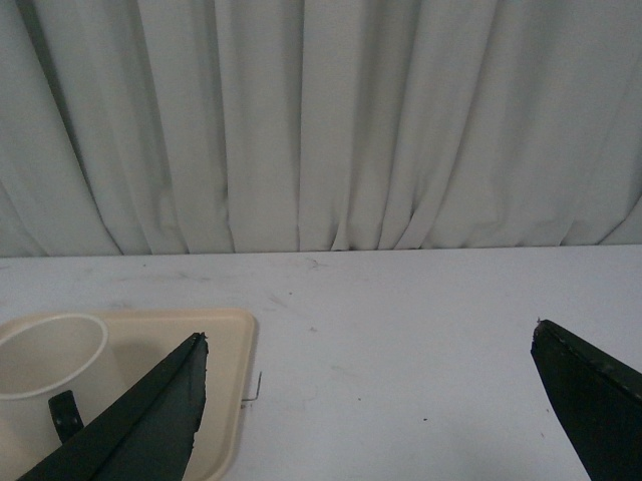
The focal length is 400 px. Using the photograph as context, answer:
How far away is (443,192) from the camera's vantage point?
0.565m

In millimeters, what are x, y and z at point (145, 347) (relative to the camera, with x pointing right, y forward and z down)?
(-202, 459, 118)

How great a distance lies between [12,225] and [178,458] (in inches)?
26.37

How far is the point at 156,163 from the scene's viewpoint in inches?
21.07

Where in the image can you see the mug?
(44, 366)

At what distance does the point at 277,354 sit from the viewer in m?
0.449

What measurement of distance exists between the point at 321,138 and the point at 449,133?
16.5cm

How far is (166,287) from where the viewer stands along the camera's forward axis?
561 mm

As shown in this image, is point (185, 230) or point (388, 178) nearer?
point (388, 178)

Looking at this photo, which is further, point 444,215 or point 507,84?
point 444,215

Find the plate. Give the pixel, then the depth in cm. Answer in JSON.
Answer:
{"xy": [227, 400], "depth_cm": 39.3}

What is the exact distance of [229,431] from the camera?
35.6 centimetres

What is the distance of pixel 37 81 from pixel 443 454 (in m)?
0.598

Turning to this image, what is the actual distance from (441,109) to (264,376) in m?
0.378

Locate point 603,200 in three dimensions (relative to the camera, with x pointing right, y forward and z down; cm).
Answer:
(42.1, 59.1, -6.6)

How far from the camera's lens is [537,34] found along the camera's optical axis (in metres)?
0.462

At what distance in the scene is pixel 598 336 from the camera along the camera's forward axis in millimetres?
472

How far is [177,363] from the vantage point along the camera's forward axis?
0.085 m

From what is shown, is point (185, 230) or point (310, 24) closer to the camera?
point (310, 24)
